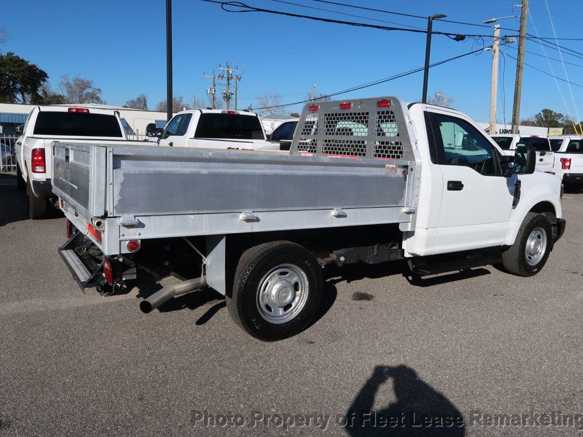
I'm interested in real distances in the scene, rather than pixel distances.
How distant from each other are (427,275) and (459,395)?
2.63 m

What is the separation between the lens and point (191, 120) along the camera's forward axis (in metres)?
10.9

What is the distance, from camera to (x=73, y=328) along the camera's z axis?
458cm

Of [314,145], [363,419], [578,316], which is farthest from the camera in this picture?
[314,145]

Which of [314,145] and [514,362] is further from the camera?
[314,145]

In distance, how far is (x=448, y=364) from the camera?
414cm

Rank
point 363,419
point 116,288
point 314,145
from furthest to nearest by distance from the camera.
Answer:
point 314,145
point 116,288
point 363,419

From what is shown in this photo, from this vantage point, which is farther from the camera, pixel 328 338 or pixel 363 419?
pixel 328 338

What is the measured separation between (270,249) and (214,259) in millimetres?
478

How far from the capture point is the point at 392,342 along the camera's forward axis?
4.53 m

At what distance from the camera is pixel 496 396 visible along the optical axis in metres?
3.68

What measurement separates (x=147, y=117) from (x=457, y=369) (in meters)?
53.8

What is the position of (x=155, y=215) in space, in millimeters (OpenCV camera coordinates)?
(-976, -23, 3651)

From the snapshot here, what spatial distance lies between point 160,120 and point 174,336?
52068 mm

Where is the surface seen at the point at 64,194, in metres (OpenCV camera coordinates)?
(-2.14, -0.23, 4.78)

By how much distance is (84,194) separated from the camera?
151 inches

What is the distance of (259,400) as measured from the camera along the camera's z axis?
3.52m

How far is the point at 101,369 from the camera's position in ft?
12.6

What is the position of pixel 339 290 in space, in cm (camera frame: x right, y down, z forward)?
(57, 85, 597)

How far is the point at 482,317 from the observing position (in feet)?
17.2

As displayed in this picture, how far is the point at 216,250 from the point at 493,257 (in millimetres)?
3709

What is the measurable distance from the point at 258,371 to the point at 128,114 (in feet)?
171

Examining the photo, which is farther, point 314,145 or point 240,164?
point 314,145
